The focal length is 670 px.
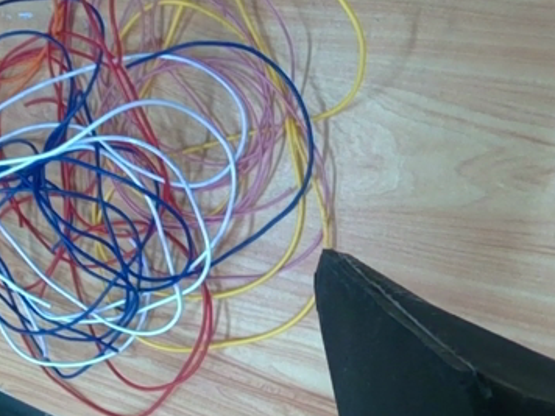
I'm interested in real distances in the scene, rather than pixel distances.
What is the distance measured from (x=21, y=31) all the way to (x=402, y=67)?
0.18 m

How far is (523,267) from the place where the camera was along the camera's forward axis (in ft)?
0.86

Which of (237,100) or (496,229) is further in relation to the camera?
(237,100)

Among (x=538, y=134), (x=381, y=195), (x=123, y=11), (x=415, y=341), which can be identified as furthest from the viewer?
(x=123, y=11)

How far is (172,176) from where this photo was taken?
302 mm

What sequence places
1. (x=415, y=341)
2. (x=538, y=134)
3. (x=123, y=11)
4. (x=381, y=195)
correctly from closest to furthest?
(x=415, y=341) → (x=538, y=134) → (x=381, y=195) → (x=123, y=11)

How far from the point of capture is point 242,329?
305 mm

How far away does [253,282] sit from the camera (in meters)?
0.30

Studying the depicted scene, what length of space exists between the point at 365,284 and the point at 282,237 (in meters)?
0.17

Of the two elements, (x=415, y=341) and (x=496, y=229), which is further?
(x=496, y=229)

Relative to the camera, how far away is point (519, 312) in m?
0.27

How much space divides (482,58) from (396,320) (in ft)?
0.57

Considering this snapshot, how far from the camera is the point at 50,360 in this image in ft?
1.14

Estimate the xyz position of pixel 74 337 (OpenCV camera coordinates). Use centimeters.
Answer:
(-10.3, 6.6, 33.1)

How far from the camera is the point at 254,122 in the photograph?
28.5cm

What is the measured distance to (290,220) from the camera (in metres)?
0.29

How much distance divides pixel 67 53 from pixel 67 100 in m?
0.02

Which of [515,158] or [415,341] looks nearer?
[415,341]

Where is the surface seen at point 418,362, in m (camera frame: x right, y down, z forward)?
(0.018, 0.021, 0.096)

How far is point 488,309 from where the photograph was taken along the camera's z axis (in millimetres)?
268

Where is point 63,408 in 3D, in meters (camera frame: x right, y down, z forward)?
(-0.116, 0.109, 0.351)

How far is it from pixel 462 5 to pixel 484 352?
187 millimetres

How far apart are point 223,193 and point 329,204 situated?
4.7 cm
